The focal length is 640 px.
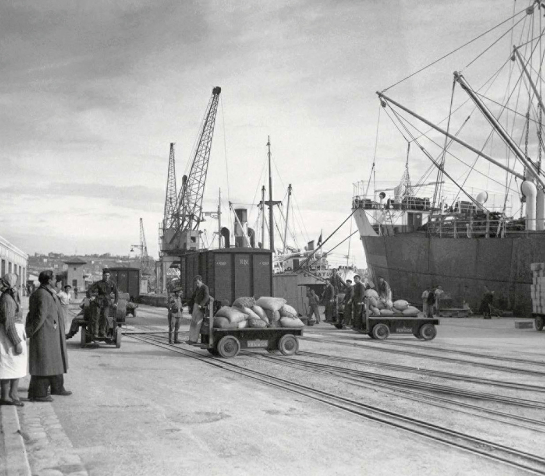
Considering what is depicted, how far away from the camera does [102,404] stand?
7.90 m

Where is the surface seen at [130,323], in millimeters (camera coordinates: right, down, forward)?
(-5744, 3483, 25797)

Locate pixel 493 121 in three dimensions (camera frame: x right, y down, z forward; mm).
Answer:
(11919, -6271, 34312)

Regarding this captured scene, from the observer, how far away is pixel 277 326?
44.2 ft

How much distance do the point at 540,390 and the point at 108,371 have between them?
6939 mm

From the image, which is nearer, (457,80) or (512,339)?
(512,339)

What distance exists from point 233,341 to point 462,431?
23.2 ft

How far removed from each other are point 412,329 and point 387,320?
81 centimetres

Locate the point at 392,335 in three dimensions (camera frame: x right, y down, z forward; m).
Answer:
(3.73, 3.04, 19.81)

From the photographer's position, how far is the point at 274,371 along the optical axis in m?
11.1

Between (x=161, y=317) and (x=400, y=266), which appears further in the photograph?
(x=400, y=266)

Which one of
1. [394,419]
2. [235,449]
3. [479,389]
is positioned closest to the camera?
[235,449]

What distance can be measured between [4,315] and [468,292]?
2935cm

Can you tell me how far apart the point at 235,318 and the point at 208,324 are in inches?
29.5

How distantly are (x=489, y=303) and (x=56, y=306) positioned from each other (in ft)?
82.6

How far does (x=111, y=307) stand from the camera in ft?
50.5

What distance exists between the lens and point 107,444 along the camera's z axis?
589cm

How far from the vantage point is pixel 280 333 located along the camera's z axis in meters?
13.4

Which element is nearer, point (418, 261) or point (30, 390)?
point (30, 390)

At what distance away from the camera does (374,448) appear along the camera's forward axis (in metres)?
5.84

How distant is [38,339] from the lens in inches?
314

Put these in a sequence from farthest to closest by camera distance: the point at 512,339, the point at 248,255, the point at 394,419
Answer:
the point at 248,255 > the point at 512,339 > the point at 394,419

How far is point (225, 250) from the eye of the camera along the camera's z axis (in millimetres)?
24078
